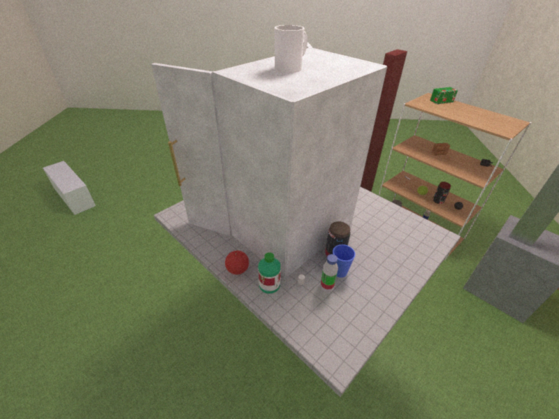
camera depth of the bottle at 329,274 = 93.6 centimetres
direct distance the cup at 344,255–the spot at pixel 278,313 = 29.5 centimetres
nearer of the mug at 289,48 and the cup at 344,255 = the mug
the spot at pixel 183,253 camera distance = 225.7 centimetres
closest to lens, the jar at 337,236 or the spot at pixel 508,351 = the jar at 337,236
the spot at pixel 173,394 depth estimate = 154.6 centimetres
the spot at pixel 322,276 depth value = 97.1 centimetres
